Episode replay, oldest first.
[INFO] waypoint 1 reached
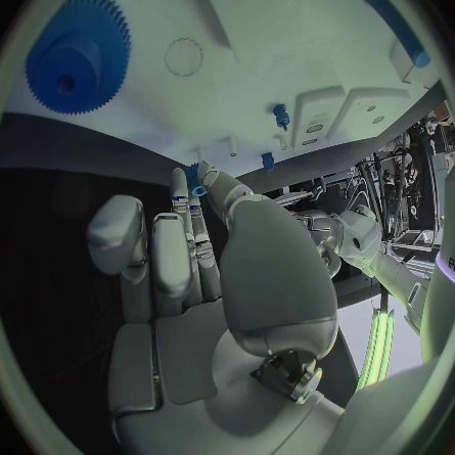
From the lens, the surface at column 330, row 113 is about 11.1cm away.
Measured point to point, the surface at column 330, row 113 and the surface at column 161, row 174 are 25.3cm apart.
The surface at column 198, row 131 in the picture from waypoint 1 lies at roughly 12.9cm from the camera.
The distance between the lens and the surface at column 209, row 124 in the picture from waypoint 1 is 12.2cm.
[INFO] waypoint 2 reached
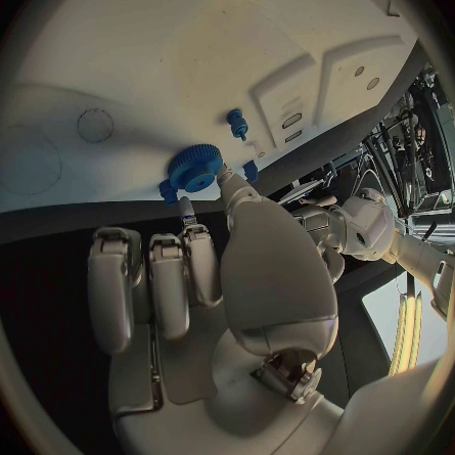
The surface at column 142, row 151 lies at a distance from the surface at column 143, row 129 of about 2.0cm.
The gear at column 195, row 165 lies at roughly 12.5cm from the camera.
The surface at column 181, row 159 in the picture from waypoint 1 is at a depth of 17.4cm.
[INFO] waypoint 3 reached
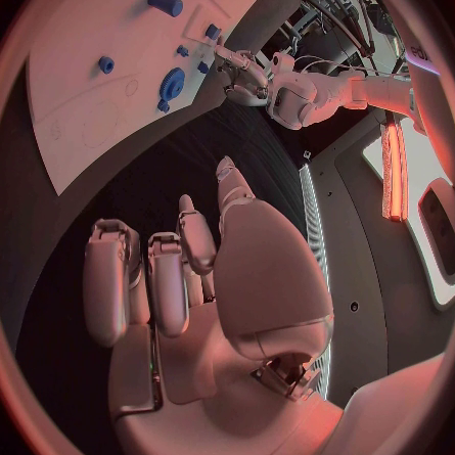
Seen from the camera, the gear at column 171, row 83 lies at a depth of 18.7cm.
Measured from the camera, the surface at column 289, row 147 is 246.3cm away.
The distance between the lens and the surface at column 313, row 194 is 199.8cm.
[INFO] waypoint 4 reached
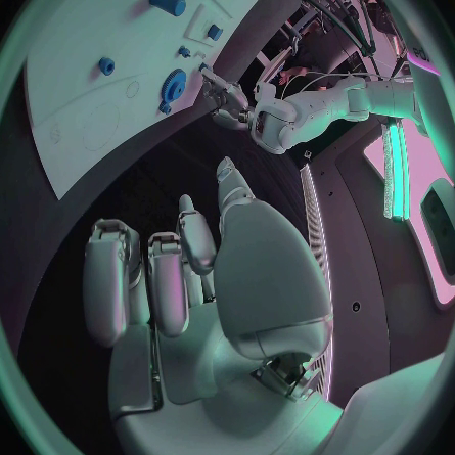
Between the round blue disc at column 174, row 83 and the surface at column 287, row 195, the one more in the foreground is the round blue disc at column 174, row 83.
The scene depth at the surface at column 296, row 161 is 253.7cm.
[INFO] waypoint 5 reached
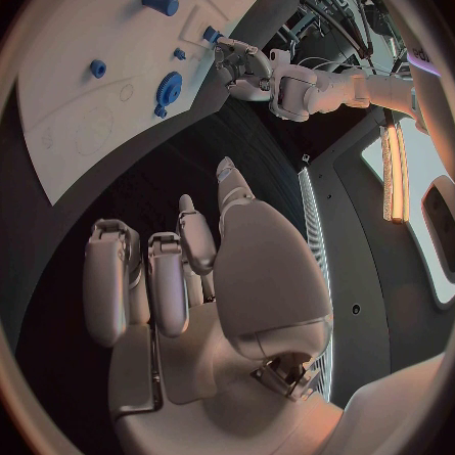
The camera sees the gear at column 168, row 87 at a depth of 18.2cm.
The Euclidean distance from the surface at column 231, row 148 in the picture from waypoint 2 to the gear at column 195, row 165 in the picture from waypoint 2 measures 4.8cm.
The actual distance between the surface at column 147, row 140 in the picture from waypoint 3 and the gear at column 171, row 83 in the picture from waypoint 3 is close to 14.6cm.
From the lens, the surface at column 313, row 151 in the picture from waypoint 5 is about 235.8cm away.
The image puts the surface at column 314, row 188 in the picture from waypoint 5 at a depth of 206.9cm.
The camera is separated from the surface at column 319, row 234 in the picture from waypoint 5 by 157.1cm.
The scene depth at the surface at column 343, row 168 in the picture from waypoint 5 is 166.5cm.
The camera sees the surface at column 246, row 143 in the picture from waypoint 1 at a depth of 17.6cm.
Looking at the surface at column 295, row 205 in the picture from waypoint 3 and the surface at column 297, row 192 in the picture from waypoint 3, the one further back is the surface at column 297, row 192 in the picture from waypoint 3.
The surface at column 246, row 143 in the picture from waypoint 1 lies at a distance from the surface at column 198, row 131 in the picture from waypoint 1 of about 7.6cm.
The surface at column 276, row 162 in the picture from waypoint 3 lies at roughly 183.6cm from the camera.
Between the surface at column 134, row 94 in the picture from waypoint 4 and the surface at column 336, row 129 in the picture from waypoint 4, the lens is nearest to the surface at column 134, row 94 in the picture from waypoint 4.
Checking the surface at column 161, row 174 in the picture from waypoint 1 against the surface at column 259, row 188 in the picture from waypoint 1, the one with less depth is the surface at column 161, row 174 in the picture from waypoint 1.
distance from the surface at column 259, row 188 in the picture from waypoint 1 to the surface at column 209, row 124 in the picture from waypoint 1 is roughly 41.1cm
